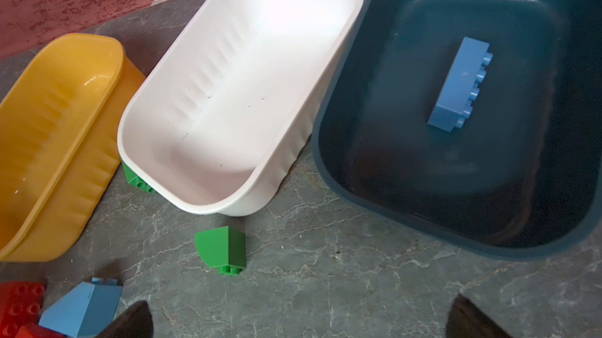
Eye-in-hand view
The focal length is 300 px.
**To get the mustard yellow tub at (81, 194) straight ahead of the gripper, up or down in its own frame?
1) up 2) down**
2

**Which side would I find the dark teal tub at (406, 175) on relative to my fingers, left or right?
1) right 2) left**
1

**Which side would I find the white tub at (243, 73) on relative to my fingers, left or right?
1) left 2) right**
1

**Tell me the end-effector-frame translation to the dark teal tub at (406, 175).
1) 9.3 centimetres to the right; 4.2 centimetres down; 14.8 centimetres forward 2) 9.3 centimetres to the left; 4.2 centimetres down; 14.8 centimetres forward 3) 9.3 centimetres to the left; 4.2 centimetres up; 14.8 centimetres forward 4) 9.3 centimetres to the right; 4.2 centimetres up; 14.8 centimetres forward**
1

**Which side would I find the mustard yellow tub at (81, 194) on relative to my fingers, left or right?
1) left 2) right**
1

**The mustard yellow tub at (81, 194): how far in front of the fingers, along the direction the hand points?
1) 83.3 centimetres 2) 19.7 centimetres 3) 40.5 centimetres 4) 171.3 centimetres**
2

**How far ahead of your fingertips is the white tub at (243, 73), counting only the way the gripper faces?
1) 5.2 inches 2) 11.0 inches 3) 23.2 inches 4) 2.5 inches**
2

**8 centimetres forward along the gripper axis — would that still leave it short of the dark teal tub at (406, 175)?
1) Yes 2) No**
1

